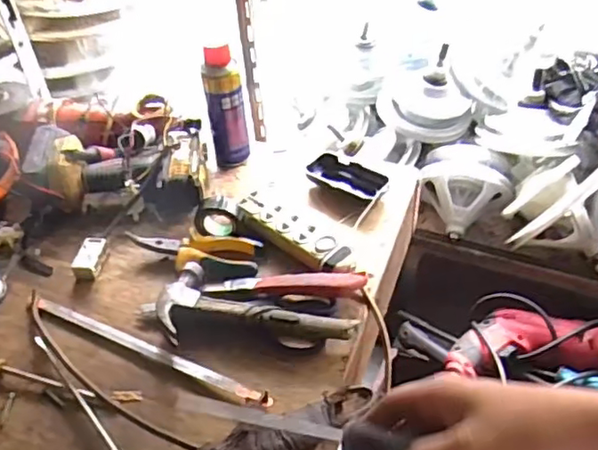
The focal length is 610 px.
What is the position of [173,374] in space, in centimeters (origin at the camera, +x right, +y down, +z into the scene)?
(-12.4, 14.7, 59.3)

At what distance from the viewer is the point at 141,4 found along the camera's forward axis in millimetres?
1028

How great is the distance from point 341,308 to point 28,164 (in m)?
0.42

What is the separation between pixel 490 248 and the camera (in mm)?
911

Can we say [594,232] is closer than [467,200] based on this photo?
Yes

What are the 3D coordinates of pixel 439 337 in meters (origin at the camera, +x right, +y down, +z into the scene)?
(0.193, 0.154, 0.832)

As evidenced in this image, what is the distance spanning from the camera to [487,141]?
895 millimetres

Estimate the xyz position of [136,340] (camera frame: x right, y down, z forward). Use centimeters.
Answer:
(-16.8, 12.0, 62.7)

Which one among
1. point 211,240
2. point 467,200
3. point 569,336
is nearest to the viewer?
point 211,240

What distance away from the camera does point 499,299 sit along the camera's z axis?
0.84 m

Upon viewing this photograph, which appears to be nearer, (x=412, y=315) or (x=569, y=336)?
(x=569, y=336)

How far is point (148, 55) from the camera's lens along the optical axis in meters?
1.06

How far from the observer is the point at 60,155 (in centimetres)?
74.9

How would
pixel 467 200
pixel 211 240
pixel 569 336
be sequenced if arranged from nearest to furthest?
pixel 211 240 → pixel 569 336 → pixel 467 200

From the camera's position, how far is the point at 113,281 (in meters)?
0.69

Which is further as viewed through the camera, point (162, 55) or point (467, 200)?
point (162, 55)

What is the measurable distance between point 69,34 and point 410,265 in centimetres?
67.7

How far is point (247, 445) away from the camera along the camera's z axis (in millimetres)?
511

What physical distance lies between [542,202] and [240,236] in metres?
0.41

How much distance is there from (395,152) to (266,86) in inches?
12.01

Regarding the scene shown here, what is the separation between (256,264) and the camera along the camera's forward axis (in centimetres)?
67.8

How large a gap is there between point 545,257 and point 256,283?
1.475 feet

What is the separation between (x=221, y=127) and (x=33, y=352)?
35.5cm
